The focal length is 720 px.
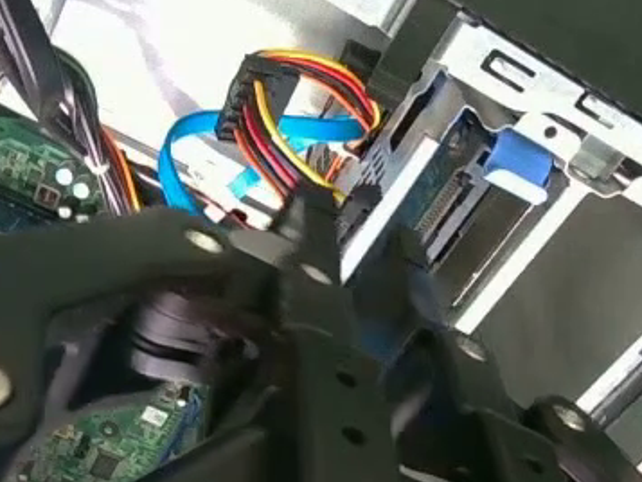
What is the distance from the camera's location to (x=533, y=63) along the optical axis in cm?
15.6

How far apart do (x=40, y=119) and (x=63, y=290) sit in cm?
17.7

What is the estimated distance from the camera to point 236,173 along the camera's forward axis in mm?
283

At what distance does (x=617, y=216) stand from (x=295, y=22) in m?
0.156

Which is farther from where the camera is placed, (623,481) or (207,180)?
(207,180)

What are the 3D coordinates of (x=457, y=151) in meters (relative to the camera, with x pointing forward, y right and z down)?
(0.192, 0.036, -0.023)

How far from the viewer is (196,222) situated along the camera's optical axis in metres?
0.114

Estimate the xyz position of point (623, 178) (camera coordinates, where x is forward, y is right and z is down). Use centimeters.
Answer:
(18.4, 7.6, -1.6)

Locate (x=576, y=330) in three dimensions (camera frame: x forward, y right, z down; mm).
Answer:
(257, 92, 32)

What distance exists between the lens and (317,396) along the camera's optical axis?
83 millimetres

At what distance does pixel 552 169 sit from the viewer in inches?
7.57

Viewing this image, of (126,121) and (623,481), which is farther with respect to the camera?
(126,121)

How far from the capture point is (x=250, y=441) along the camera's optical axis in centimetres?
8.1

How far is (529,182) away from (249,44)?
18.2cm

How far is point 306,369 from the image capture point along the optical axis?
0.087 metres

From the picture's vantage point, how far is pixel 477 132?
18.7 centimetres

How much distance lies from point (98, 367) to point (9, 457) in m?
0.033

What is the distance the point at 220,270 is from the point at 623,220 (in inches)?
7.56

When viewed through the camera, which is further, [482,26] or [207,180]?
[207,180]

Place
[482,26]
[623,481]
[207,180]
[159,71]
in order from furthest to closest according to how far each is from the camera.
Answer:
[159,71] → [207,180] → [482,26] → [623,481]

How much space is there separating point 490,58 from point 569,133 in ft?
0.107

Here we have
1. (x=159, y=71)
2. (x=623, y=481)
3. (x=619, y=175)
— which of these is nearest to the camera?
(x=623, y=481)

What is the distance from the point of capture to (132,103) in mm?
333
